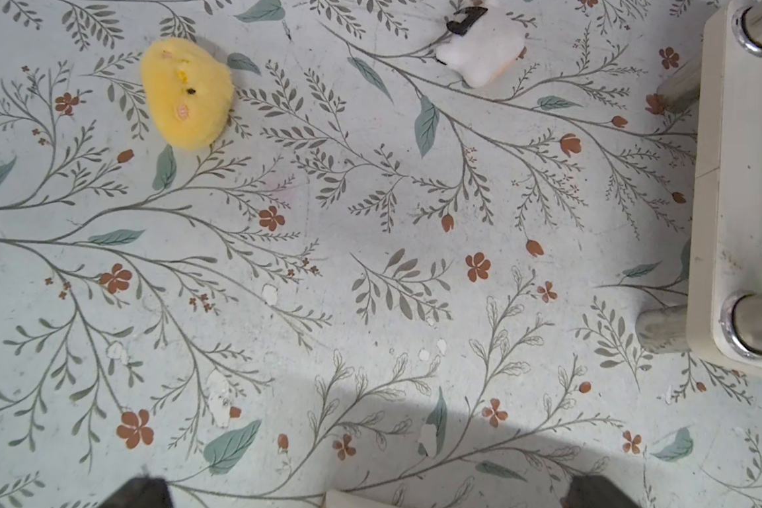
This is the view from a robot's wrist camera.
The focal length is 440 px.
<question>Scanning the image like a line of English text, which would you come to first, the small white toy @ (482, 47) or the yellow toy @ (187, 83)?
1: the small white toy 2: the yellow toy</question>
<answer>2: the yellow toy</answer>
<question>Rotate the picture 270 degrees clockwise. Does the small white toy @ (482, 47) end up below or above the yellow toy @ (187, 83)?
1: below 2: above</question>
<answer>2: above</answer>
